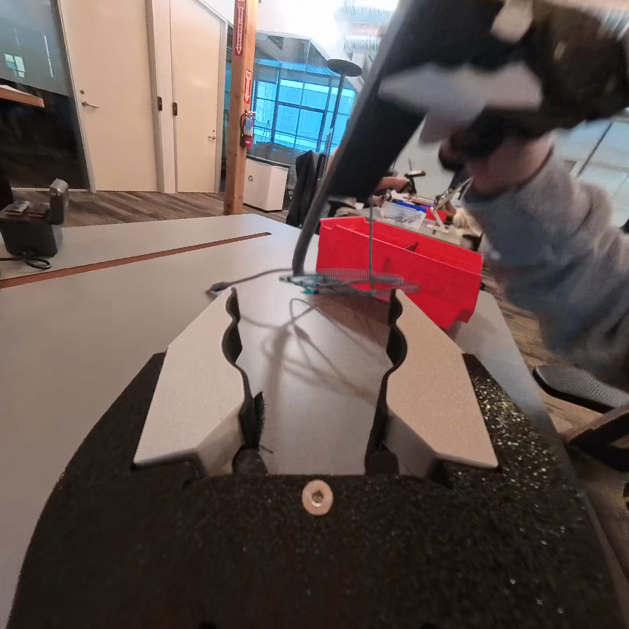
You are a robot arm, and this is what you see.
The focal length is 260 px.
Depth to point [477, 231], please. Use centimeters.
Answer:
approximately 282.8 cm
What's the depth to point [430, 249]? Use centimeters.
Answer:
approximately 58.5 cm
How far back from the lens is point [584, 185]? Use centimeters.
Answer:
approximately 24.8 cm
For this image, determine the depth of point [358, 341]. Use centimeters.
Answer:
approximately 34.7 cm
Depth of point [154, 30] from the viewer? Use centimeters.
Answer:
approximately 315.7 cm
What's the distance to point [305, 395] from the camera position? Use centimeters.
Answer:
approximately 24.6 cm
